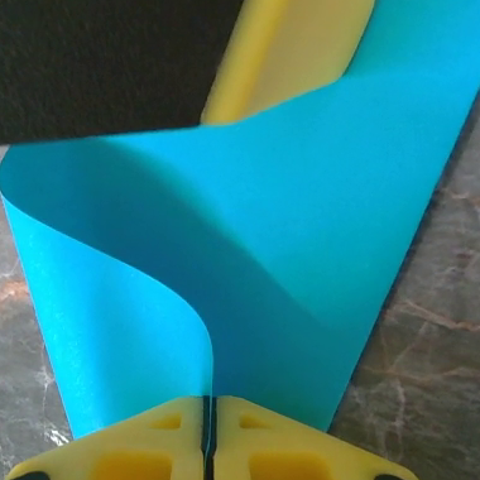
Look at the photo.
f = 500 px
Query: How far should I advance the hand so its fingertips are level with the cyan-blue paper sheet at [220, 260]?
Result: roughly 0.018 m
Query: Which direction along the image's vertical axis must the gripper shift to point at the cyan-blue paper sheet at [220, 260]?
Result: up
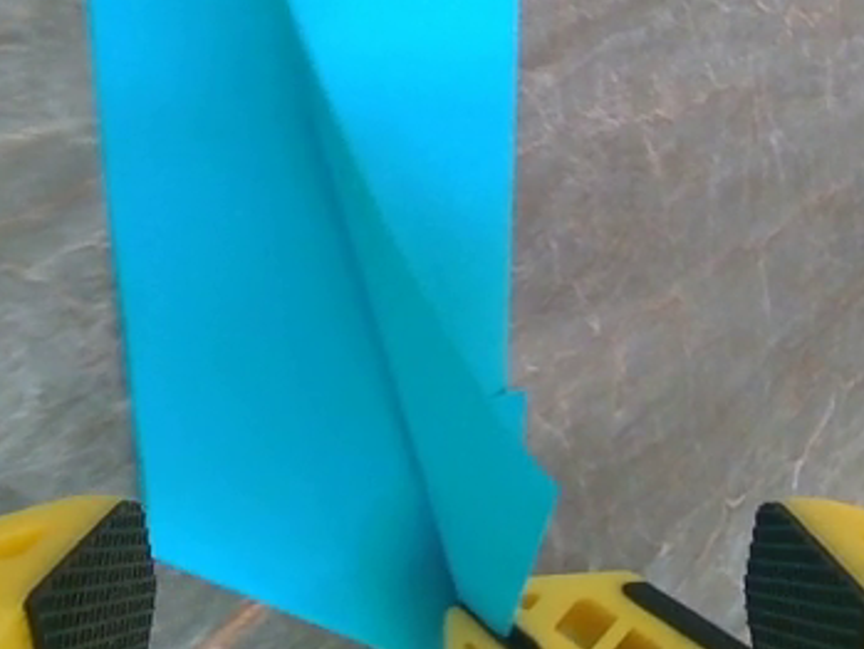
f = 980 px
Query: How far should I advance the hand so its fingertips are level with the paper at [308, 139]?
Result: roughly 0.101 m
